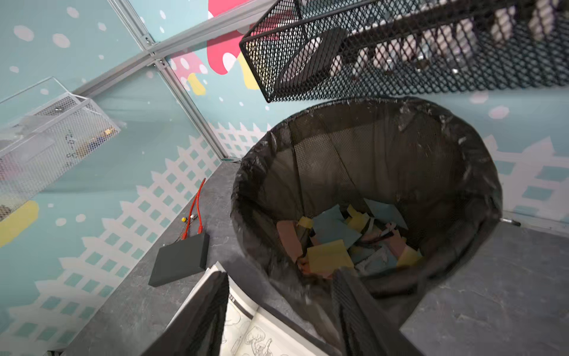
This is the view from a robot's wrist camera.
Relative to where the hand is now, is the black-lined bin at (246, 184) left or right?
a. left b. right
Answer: a
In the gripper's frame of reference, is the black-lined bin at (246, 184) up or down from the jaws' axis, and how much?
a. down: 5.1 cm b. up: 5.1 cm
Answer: a
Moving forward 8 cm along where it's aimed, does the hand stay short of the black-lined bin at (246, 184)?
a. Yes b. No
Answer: a
